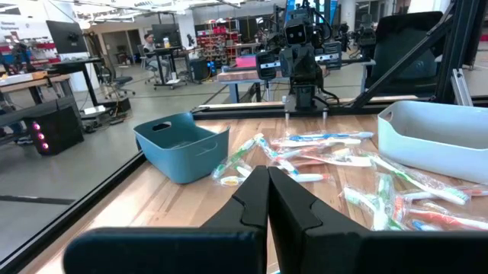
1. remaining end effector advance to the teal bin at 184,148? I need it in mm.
294 millimeters
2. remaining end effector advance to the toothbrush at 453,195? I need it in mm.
190 millimeters
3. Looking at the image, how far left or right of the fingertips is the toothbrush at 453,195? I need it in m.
right: 0.271 meters
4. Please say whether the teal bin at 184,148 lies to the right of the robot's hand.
nope
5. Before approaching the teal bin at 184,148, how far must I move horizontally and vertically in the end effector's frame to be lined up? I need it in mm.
left: 116 millimeters, down: 104 millimeters
